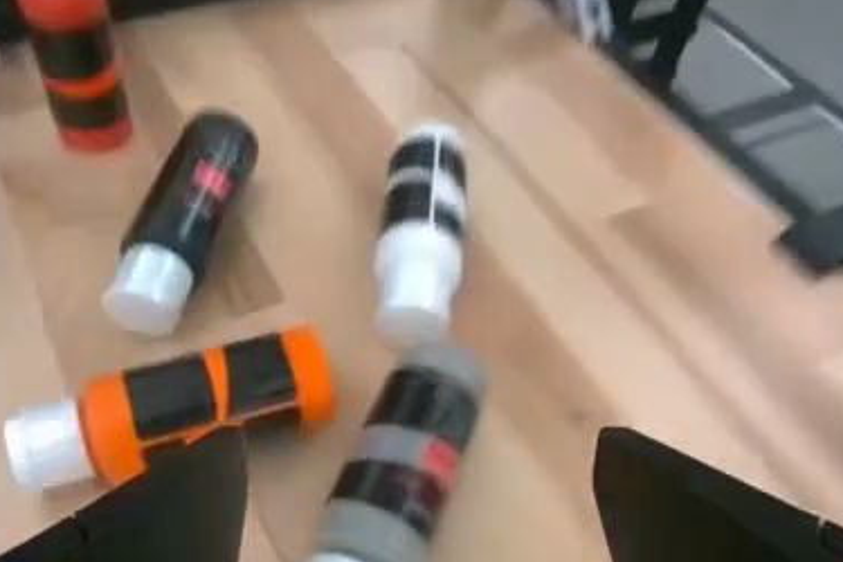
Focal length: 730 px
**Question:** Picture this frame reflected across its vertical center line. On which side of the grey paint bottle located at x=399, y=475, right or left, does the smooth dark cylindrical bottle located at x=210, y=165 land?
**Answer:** Right.

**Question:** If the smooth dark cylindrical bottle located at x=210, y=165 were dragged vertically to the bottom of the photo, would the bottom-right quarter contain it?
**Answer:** No.

